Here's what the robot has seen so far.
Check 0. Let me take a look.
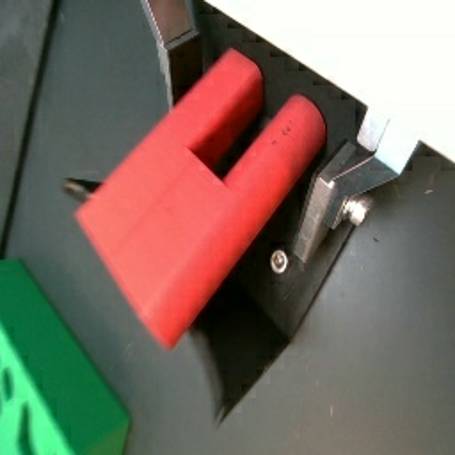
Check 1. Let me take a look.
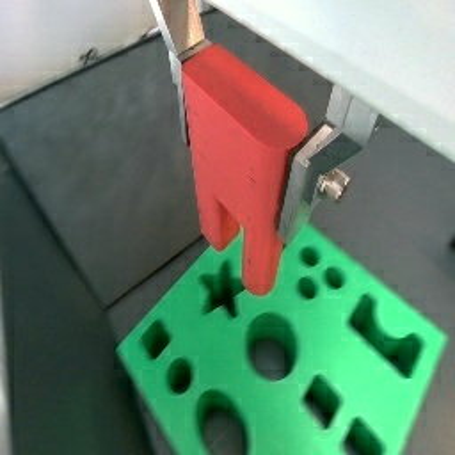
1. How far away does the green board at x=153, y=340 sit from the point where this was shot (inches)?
11.9
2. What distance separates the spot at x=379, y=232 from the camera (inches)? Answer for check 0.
5.3
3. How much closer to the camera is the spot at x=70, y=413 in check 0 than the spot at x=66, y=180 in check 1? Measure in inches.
4.6
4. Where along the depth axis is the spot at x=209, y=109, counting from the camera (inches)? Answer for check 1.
5.2
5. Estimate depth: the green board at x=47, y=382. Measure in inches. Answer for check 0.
9.0
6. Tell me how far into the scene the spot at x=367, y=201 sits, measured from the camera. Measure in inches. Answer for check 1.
16.3
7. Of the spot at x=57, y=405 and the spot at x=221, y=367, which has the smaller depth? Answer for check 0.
spot at x=221, y=367
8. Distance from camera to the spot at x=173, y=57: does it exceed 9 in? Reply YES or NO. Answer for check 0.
NO
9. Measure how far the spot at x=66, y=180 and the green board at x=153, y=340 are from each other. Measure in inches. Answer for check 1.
7.1
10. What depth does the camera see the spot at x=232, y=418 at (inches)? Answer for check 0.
7.1
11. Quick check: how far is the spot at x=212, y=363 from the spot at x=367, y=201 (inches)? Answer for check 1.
11.7
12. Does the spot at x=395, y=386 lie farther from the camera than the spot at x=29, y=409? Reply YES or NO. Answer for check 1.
YES
